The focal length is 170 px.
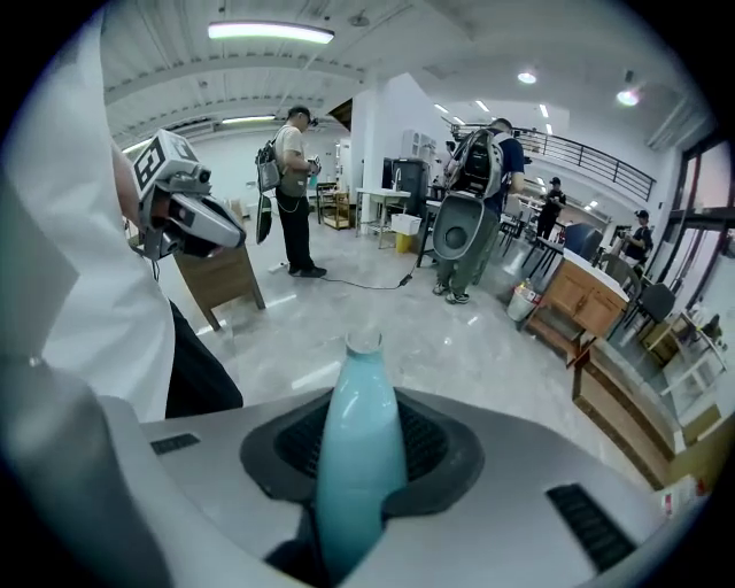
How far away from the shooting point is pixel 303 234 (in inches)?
63.59

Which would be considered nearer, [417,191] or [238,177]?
[417,191]

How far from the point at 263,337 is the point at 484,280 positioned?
2.32 metres

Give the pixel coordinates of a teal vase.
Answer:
[358, 447]

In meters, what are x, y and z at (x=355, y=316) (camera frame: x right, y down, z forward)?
(-0.059, 0.162, 1.382)

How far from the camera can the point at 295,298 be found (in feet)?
5.02

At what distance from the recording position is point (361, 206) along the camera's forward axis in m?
3.05

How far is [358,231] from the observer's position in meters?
3.17

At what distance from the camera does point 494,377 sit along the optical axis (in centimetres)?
95.0

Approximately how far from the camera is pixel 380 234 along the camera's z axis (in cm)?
249.4

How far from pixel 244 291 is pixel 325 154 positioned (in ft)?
19.15

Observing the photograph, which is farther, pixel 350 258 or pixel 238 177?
pixel 238 177

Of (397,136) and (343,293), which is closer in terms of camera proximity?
(343,293)

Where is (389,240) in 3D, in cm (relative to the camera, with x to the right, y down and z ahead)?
(46.2, -94.9, 285.9)

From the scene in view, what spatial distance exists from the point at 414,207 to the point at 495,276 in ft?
5.72

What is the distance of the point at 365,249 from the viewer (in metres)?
2.50

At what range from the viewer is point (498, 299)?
1.65 meters

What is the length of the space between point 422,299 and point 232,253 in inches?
62.43
